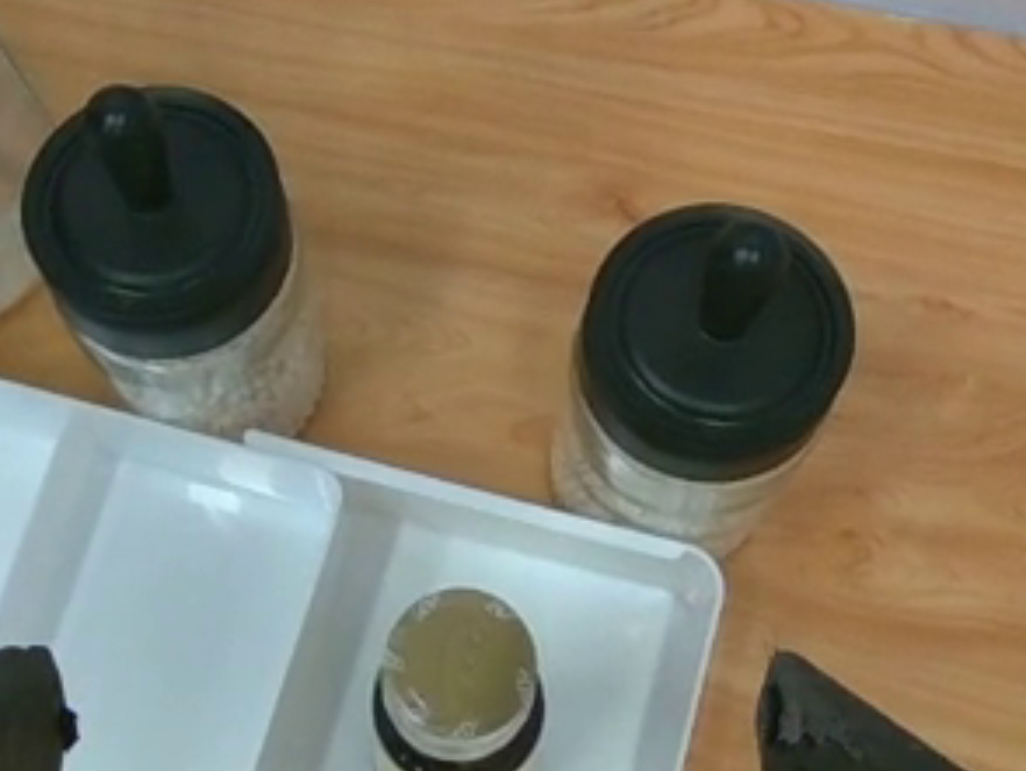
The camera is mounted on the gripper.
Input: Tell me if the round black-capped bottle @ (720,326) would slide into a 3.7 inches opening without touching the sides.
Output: Yes.
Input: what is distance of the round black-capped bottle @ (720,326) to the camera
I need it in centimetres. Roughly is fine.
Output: It's 33 centimetres away.
